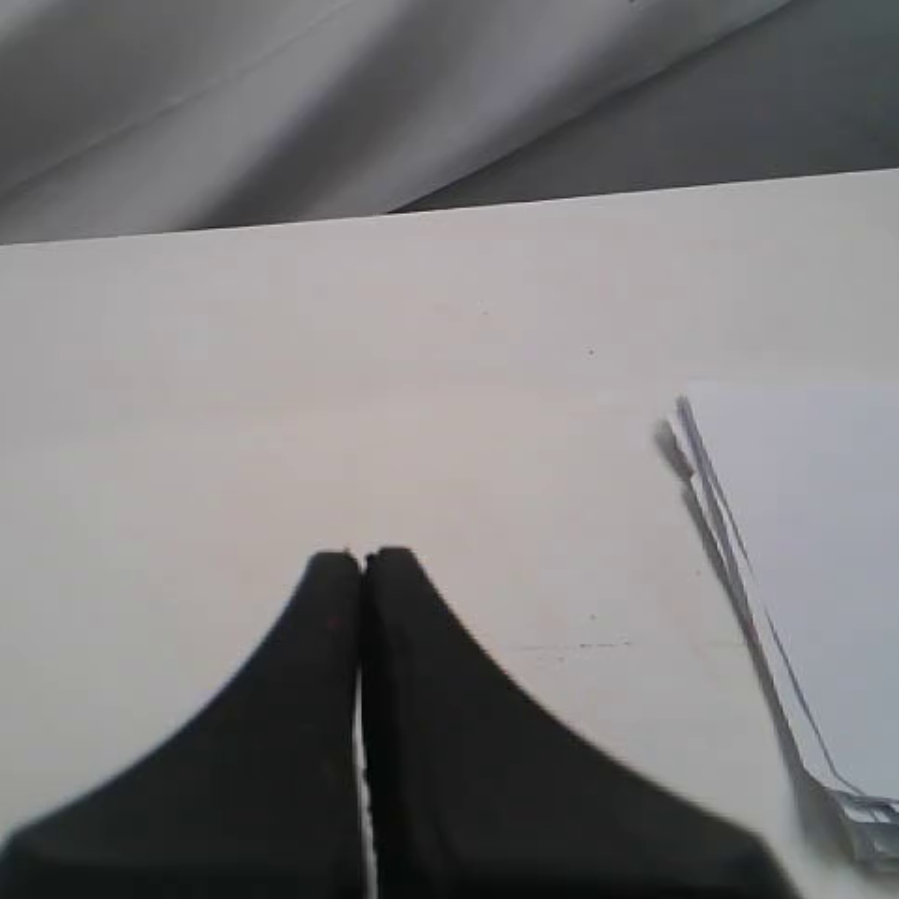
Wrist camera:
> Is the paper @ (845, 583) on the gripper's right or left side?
Right!
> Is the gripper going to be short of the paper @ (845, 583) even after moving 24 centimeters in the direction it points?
nope
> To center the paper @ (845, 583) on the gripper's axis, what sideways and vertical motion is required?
17.3 centimeters to the right / 10.3 centimeters down
